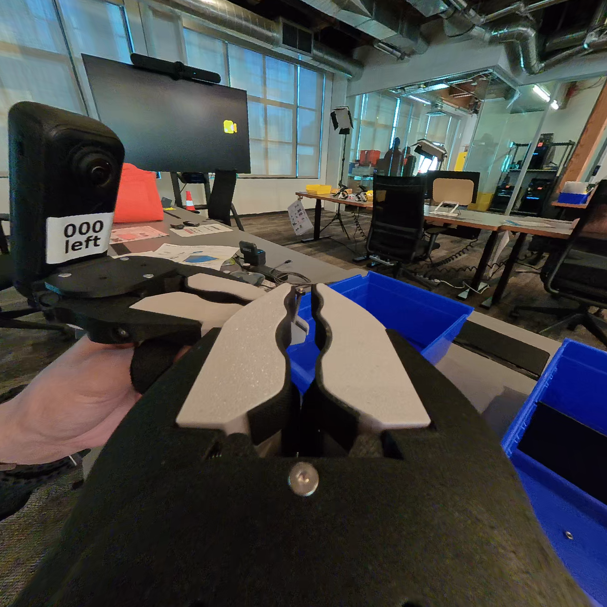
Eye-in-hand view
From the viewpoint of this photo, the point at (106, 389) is 15 cm away.
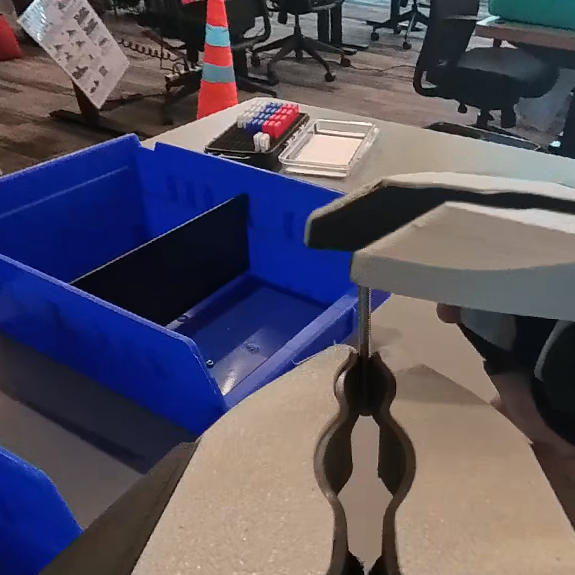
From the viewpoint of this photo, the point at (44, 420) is 41 cm away.
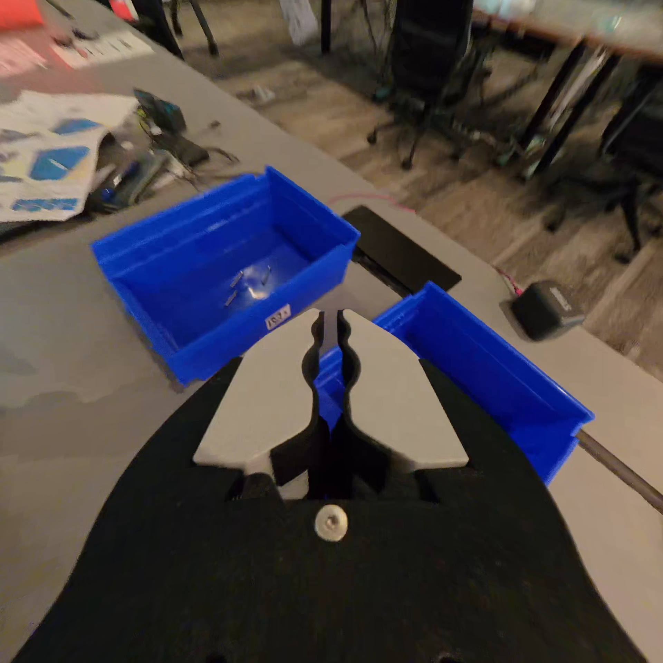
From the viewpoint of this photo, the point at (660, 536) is 31 cm away.
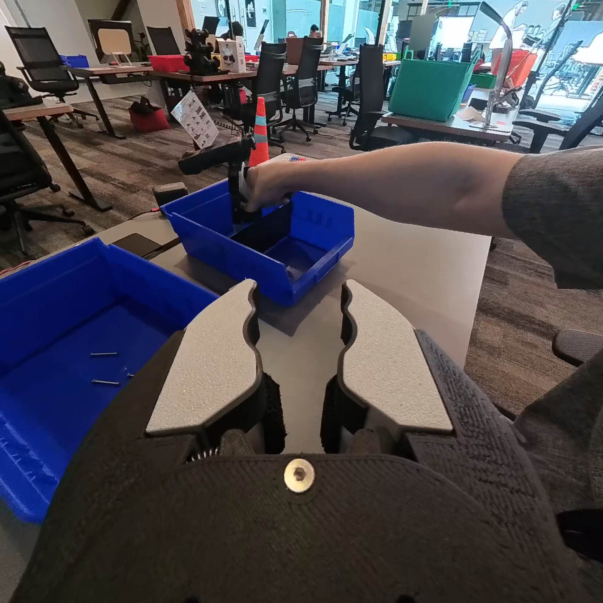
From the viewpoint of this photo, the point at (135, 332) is 38 cm away.
